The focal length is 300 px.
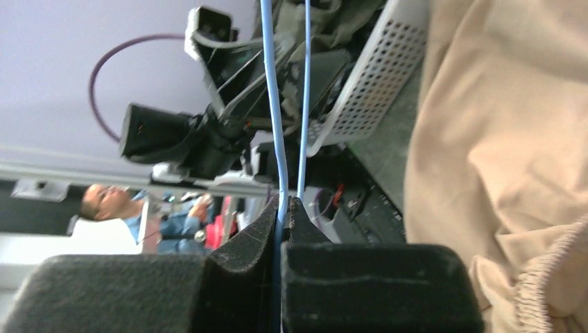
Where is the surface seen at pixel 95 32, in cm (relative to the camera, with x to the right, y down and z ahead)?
(-40.4, -26.1, 58.8)

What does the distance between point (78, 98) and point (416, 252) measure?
2.679 ft

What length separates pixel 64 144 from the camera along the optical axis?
711mm

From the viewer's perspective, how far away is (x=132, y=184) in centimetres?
77.2

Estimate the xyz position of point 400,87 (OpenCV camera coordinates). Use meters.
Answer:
(0.138, -0.106, 0.411)

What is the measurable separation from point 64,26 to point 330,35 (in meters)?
0.545

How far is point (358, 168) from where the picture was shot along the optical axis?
19.51 inches

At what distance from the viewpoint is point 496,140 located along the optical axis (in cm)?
28.0

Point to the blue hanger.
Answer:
(273,104)

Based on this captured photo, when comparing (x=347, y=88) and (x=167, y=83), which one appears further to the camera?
(x=167, y=83)

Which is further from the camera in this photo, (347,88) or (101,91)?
(101,91)

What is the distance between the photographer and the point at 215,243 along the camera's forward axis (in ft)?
4.788

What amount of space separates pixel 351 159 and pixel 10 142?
76.9 cm

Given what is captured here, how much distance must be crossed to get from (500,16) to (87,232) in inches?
127.20

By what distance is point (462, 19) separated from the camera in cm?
28.8

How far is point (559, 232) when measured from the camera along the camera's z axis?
0.209 meters

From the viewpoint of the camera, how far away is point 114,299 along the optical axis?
0.099 feet

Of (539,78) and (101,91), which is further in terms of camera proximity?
(101,91)
